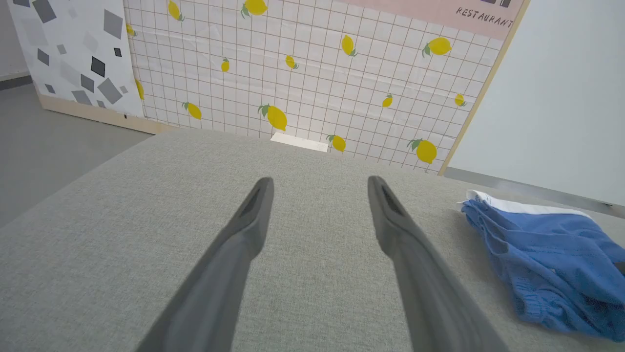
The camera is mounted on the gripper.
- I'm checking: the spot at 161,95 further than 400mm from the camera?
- yes
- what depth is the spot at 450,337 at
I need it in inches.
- About 2.0in from the camera.
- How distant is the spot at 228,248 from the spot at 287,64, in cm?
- Approximately 83.3cm.
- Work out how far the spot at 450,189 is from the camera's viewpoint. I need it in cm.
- I'd estimate 38.5cm.
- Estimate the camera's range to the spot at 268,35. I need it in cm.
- Roughly 77.6cm from the viewpoint.
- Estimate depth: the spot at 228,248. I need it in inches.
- Depth: 2.9in.
